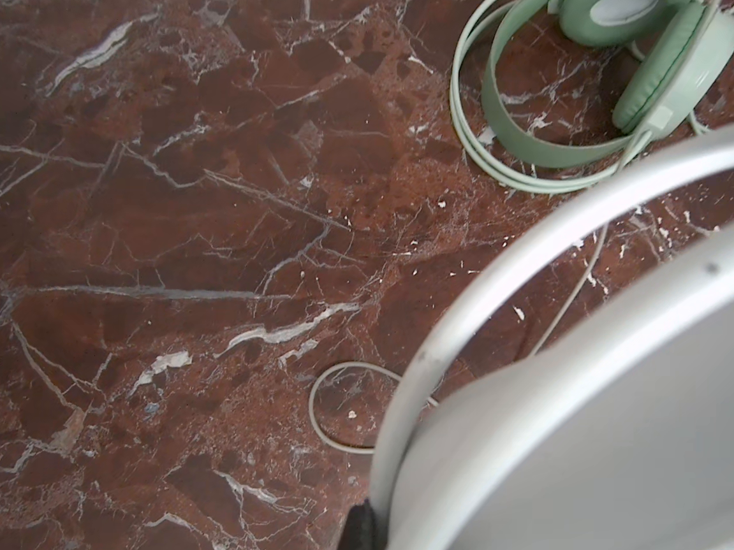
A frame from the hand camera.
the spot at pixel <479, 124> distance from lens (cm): 40
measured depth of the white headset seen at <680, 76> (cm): 32
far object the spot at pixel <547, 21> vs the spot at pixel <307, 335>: spot at pixel <547, 21>
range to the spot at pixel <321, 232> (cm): 38
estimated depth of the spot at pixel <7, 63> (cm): 42
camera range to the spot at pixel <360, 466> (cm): 35
